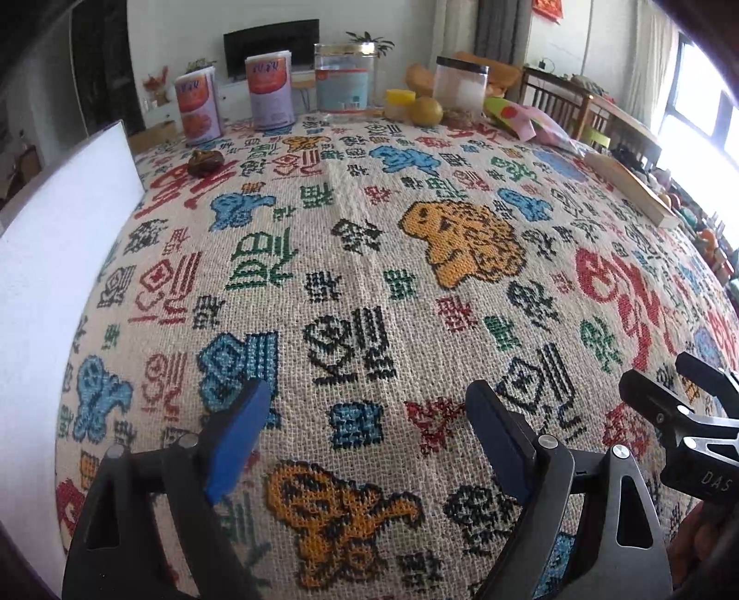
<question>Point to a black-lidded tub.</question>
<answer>(461, 85)</answer>
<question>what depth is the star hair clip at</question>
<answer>I can't spot any star hair clip.</answer>
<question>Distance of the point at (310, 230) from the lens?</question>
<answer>Around 19.0 centimetres.</answer>
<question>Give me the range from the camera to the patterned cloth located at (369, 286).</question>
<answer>Around 15.9 centimetres.</answer>
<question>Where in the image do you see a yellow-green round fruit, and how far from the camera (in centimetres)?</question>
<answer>(425, 109), 33.5 centimetres</answer>
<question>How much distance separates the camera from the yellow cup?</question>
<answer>Around 35.2 centimetres.</answer>
